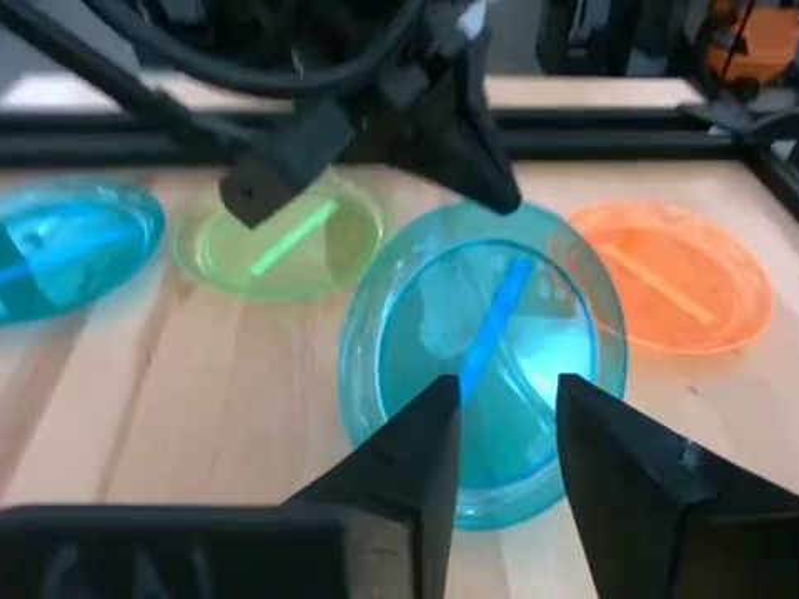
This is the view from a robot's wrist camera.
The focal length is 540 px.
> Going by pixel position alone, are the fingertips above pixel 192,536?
yes
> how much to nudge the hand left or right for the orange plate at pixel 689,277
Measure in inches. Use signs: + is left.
-6.3
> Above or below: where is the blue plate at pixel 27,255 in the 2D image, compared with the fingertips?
above
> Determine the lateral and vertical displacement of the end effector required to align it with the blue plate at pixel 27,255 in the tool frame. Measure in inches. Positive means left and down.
11.9, 1.7
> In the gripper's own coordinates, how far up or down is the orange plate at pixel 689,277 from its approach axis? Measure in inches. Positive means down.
2.5
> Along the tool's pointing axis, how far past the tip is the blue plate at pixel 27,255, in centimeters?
25.7
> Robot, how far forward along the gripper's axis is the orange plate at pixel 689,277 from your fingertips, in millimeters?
279
